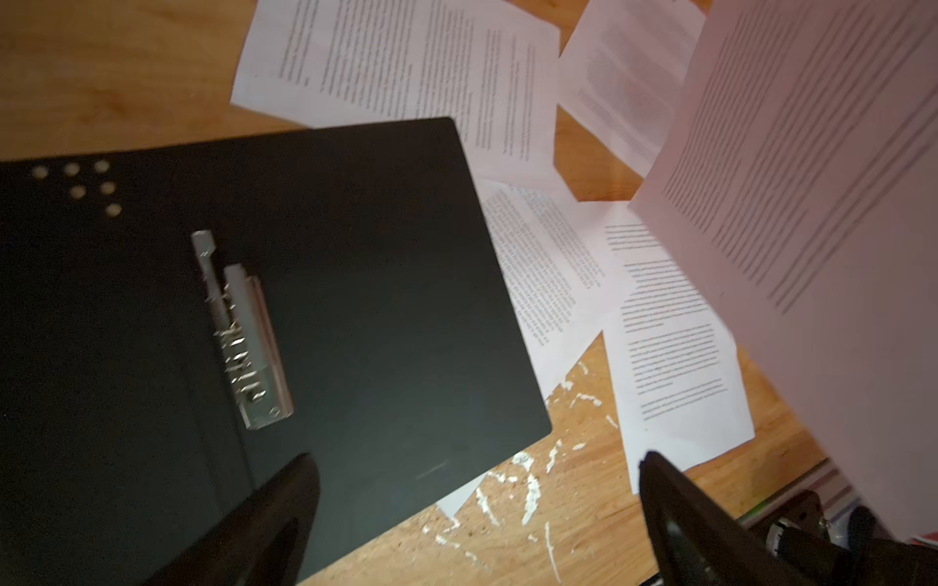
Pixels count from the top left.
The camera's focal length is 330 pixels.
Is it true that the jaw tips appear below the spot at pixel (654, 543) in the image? no
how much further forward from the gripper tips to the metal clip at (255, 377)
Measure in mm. 124
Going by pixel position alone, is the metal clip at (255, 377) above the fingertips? yes
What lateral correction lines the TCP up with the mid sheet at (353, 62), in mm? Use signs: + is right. -107
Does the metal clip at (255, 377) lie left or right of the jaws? left
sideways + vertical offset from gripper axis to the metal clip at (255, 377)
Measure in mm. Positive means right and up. -156, -75
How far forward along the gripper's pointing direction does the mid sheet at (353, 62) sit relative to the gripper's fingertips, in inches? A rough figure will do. 12
